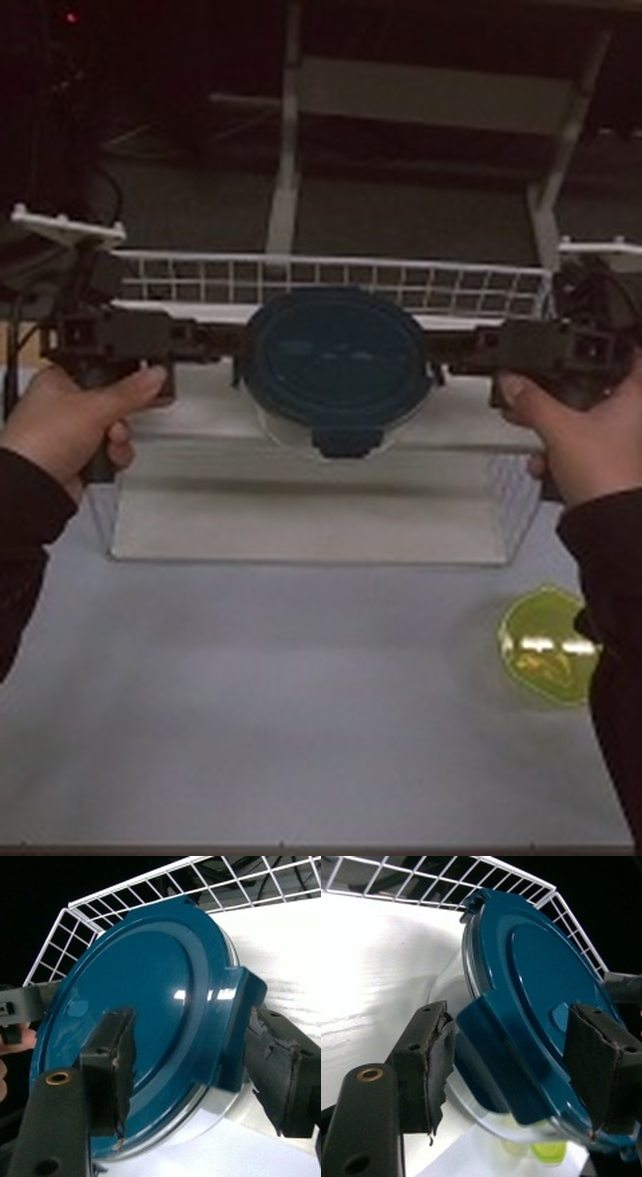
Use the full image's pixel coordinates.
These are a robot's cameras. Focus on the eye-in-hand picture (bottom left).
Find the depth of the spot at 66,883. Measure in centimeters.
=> About 120.3 centimeters.
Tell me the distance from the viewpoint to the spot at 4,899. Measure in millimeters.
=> About 1036 millimeters.
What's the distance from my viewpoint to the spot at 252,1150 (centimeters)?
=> About 33.8 centimeters.
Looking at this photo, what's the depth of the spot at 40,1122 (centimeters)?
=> About 6.1 centimeters.
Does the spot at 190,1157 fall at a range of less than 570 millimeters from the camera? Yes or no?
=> Yes.
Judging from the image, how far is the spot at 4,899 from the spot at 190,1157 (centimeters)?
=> About 107.3 centimeters.
